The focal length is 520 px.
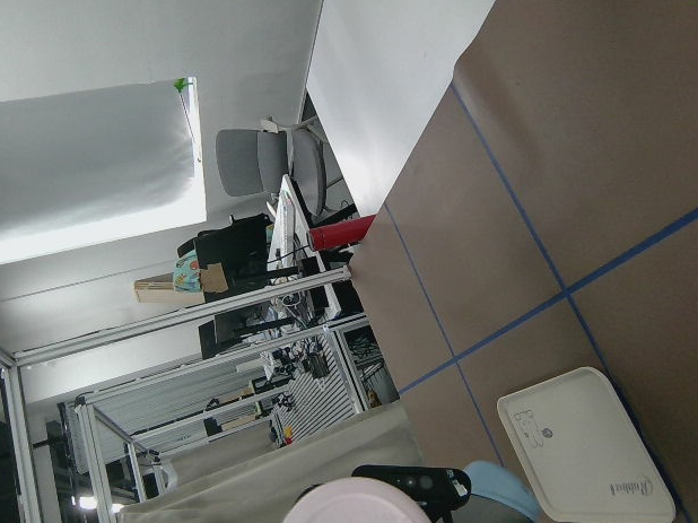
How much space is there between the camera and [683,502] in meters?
0.662

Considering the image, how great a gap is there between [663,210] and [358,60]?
3.320 feet

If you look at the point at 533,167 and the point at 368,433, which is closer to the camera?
the point at 533,167

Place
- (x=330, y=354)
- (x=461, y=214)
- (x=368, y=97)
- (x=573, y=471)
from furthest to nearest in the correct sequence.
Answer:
(x=330, y=354)
(x=368, y=97)
(x=461, y=214)
(x=573, y=471)

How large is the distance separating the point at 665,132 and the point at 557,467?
1.911 feet

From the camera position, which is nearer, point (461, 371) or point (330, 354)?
point (461, 371)

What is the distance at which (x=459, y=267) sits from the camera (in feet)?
3.326

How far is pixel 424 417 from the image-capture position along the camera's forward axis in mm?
1347

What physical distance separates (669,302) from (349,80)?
1.114 meters

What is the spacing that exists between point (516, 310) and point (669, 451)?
0.975 ft

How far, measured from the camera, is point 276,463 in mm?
1845

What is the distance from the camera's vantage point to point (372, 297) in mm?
1472

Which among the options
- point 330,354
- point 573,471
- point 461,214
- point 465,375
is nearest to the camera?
point 573,471

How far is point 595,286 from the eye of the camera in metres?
0.710

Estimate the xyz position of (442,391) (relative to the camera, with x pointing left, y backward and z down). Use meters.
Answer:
(-0.216, -1.214, 0.301)

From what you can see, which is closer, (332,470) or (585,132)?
(585,132)

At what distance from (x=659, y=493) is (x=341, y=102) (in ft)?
4.154

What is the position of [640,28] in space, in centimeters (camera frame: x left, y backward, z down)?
(-31.4, -55.9, -25.1)

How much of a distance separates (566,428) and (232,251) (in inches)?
68.31

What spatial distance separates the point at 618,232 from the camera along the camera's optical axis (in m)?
0.653

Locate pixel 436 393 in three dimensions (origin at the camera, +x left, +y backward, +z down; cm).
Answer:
(-20.9, -124.9, 31.5)

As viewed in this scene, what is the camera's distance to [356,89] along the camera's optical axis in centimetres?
146.5

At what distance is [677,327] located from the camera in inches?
24.09
